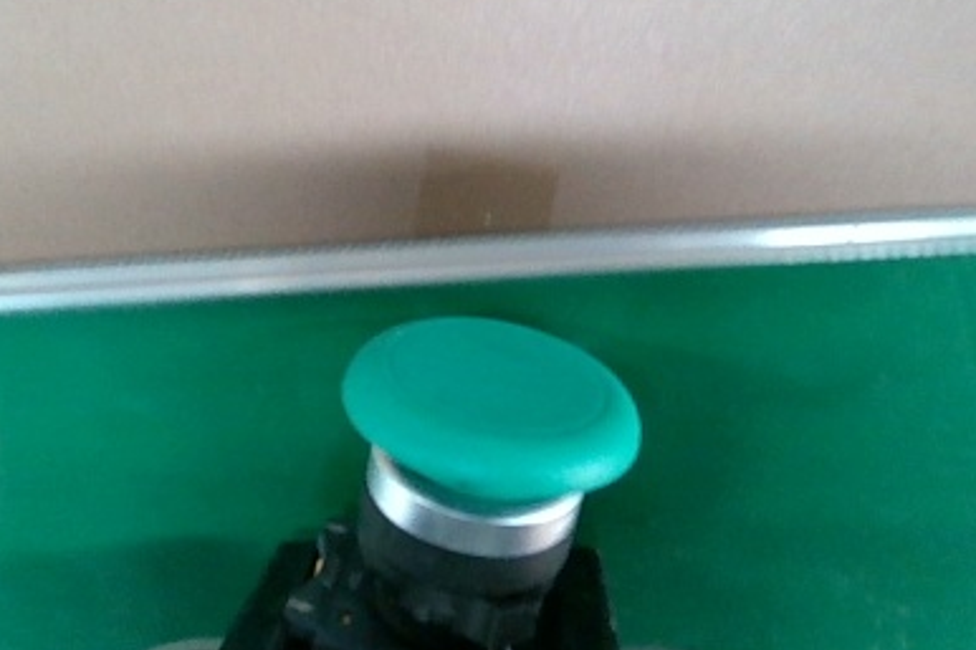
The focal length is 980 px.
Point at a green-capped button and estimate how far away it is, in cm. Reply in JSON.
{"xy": [496, 410], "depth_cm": 13.3}
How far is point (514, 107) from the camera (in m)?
0.211
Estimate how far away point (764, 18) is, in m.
0.203
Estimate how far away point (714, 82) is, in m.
0.206
